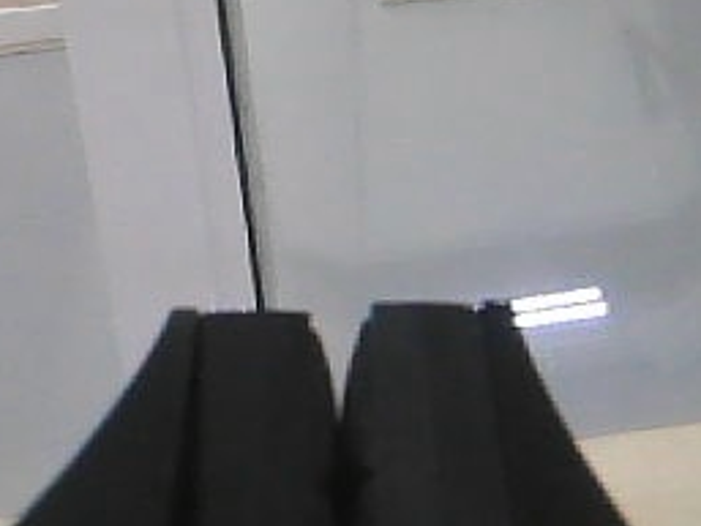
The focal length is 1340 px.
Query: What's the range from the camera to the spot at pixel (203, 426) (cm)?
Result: Approximately 9.9 cm.
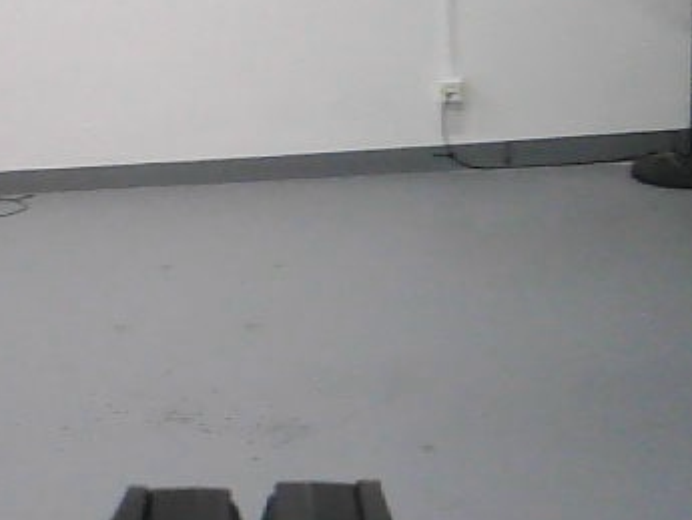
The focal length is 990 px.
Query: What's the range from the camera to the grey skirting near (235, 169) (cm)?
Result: Approximately 370.6 cm.
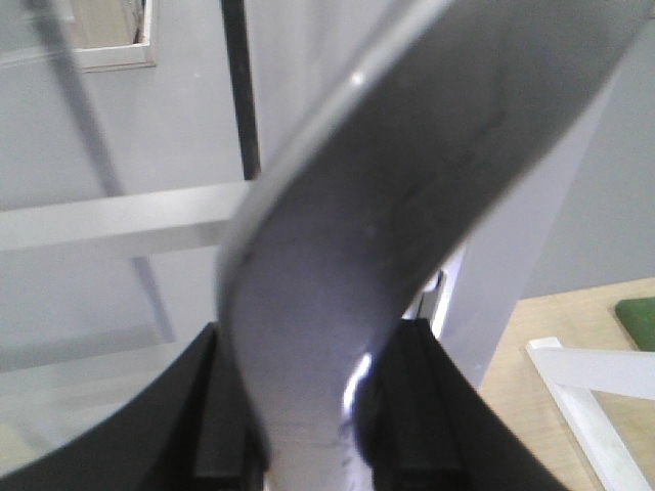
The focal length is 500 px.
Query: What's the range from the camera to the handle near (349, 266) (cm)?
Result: Approximately 7.1 cm.
